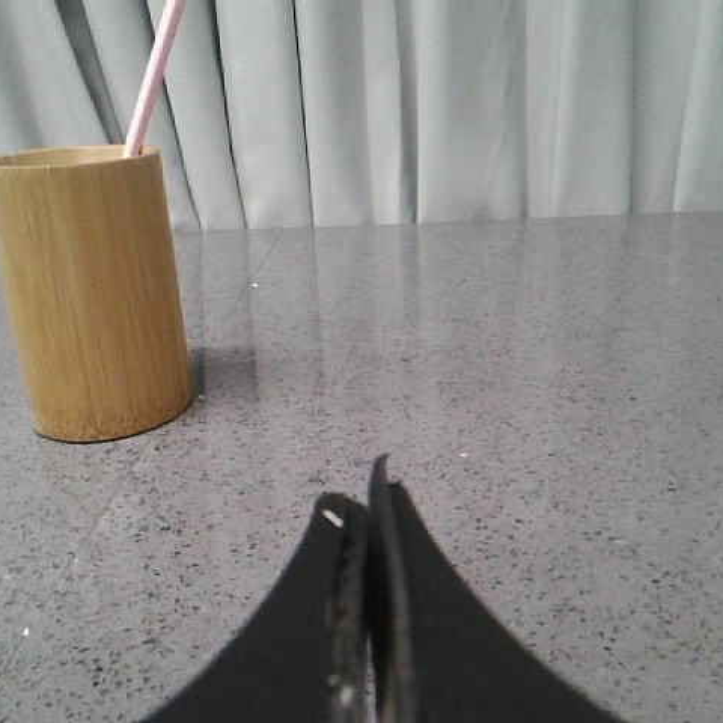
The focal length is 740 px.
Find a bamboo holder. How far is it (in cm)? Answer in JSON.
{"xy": [92, 294], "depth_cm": 33.2}
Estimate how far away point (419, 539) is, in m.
0.10
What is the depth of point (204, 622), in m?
0.24
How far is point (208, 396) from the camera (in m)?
0.40
